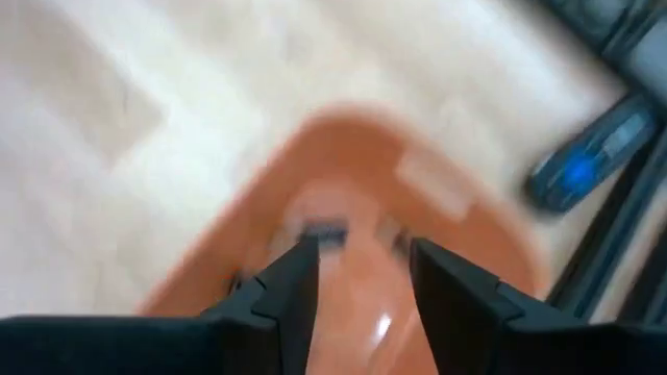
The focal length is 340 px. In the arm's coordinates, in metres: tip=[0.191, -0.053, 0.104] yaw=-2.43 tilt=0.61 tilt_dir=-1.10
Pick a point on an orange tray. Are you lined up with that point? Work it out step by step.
Orange tray: at (352, 172)
Going straight down, the gripper lands at: (322, 257)
Error right in the image ~ 0.021 m
Error up in the image ~ 0.058 m
Image right, in the arm's axes = (cos(yaw), sin(yaw)) = (cos(-2.43), sin(-2.43)) = (-0.757, -0.653)
Image up, in the arm's axes = (-sin(yaw), cos(yaw)) = (0.653, -0.757)
Move = error right * image right + error up * image up = 0.021 * (-0.757, -0.653) + 0.058 * (0.653, -0.757) = (0.022, -0.058) m
Target = tip + move = (0.191, -0.053) + (0.022, -0.058) = (0.213, -0.111) m
Distance to move = sqrt(0.022**2 + (-0.058)**2) = 0.062 m
Lined up (within 0.02 m)? 0.062 >= 0.02, so no
